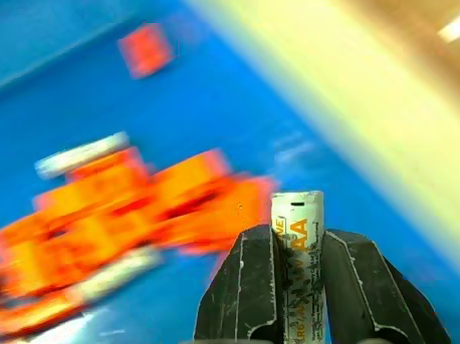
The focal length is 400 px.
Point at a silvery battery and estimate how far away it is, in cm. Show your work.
Location: (67, 160)
Opposite edges: (37, 173), (127, 135)
Span in pixels = sqrt((127 - 37)^2 + (173 - 135)^2) = 98 px
True span ≈ 6.0 cm
Distance = focal length * true span / span in pixels = 400 * 6.0 / 98 = 24.5 cm
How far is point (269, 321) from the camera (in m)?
0.06
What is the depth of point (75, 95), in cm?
26.9
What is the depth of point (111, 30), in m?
0.28
